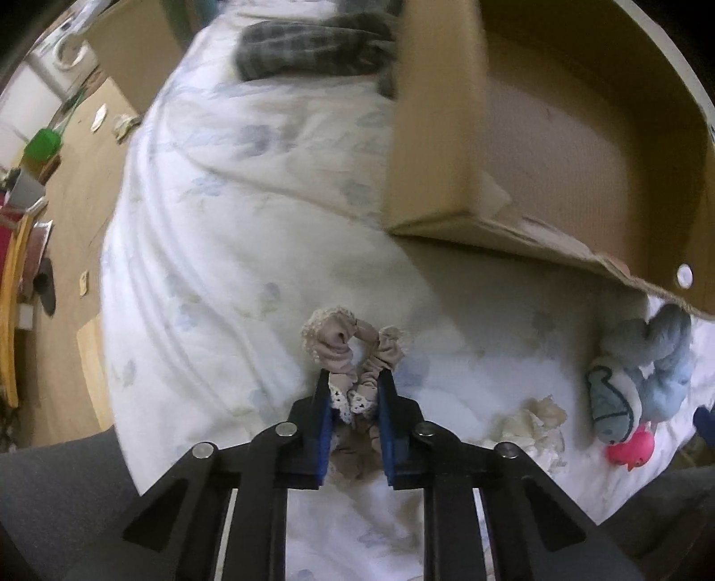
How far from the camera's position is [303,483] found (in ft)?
0.210

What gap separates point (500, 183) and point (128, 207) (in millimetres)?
221

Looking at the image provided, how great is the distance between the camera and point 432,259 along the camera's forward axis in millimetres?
123

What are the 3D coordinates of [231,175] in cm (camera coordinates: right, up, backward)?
(-6.6, 6.9, -12.5)

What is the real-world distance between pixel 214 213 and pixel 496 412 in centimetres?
17.2

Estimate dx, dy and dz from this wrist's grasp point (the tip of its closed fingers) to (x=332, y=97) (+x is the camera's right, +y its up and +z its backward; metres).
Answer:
(-0.014, 0.168, -0.010)

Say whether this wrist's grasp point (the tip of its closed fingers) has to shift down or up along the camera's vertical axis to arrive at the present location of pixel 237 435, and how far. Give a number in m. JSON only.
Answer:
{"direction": "down", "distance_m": 0.025}

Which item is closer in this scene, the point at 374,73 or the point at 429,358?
the point at 429,358

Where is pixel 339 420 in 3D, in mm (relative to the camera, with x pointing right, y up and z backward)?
(-6, -46, -102)

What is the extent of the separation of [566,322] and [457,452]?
0.382 feet

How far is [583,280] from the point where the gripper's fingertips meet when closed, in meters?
0.155

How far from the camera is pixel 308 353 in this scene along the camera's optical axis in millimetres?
114

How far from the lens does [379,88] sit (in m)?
0.141

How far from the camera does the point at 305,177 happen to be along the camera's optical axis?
0.128 metres

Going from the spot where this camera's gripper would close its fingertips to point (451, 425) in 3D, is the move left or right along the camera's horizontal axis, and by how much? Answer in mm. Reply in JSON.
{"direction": "right", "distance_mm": 45}

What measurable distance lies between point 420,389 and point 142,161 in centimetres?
21.8

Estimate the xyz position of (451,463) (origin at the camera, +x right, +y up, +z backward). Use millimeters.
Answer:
(26, -42, -61)

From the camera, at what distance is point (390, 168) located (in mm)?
123

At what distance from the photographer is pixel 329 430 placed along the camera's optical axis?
0.279 ft

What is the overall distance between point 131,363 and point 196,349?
0.045 m

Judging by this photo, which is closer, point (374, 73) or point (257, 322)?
point (257, 322)

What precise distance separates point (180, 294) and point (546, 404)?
0.199 metres

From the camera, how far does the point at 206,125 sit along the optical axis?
0.429 feet

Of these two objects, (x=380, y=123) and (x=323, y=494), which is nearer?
(x=323, y=494)

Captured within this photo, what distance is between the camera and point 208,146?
0.128 meters
